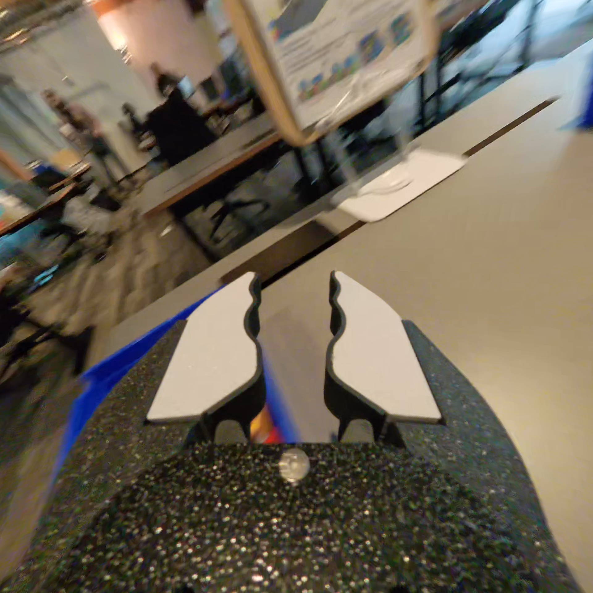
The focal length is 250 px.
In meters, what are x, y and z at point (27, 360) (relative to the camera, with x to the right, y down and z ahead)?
(-2.456, 0.589, 2.275)

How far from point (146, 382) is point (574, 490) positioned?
0.961ft

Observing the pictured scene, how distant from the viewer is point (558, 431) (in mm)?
203

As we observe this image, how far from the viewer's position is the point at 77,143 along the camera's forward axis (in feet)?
15.167

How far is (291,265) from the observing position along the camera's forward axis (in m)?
0.474

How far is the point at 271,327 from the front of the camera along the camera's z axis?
1.278 feet

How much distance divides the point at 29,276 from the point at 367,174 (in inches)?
192.63

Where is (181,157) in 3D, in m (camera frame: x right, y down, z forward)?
(-1.256, -1.524, 2.724)

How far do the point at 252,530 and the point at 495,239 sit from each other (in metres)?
0.429

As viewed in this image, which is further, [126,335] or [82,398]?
[126,335]

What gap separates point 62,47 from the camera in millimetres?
4546

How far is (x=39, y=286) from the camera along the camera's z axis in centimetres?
355.8

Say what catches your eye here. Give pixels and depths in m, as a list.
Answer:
- blue bin [106,375]: 0.325 m
- poster board [337,60]: 0.410 m

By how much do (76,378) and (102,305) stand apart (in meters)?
0.868

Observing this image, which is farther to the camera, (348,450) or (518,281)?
(518,281)

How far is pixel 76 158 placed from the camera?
4.269 metres

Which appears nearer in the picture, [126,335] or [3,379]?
[126,335]

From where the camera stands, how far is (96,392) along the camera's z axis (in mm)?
310
